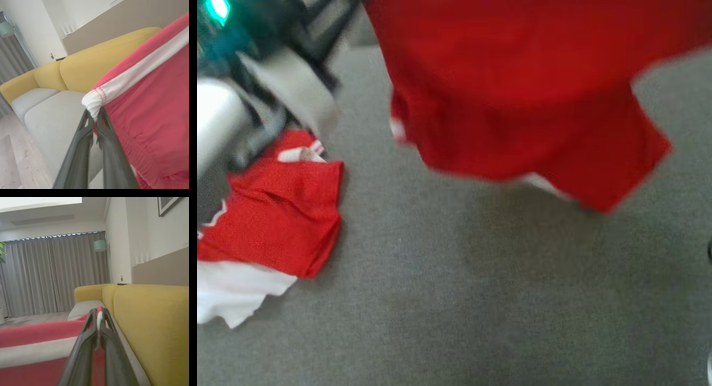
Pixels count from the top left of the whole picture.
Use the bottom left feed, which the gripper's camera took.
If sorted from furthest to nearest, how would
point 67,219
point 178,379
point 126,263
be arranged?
point 67,219 → point 126,263 → point 178,379

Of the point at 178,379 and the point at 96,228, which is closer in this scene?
the point at 178,379

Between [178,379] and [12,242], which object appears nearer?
[178,379]

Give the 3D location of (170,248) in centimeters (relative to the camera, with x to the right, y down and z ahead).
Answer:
(73.7, -41.6, 125.4)

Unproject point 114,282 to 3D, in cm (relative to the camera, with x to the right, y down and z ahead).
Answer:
(44.9, -19.0, 295.2)

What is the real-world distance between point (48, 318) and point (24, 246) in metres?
2.023

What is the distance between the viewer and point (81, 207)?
2902 mm

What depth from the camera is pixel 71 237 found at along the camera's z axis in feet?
11.610

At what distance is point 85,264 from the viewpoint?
3.573 metres

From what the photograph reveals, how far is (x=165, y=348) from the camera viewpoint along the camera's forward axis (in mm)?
467

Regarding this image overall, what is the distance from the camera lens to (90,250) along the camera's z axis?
3.564 meters

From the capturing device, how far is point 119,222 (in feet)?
6.882

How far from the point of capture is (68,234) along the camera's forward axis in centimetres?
351.3

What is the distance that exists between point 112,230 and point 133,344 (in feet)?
8.061

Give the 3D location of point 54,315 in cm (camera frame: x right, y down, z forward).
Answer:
(-98.8, 59.9, 320.1)

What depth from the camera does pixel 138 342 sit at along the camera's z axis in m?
0.721

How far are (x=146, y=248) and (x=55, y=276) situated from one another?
8.368 feet

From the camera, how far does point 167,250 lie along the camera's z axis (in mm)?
1315

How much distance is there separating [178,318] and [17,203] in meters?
3.264

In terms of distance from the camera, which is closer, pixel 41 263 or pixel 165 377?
pixel 165 377

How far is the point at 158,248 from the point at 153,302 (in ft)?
3.795

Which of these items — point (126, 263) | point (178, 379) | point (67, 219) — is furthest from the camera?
point (67, 219)

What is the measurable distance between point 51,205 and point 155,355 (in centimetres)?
313.8
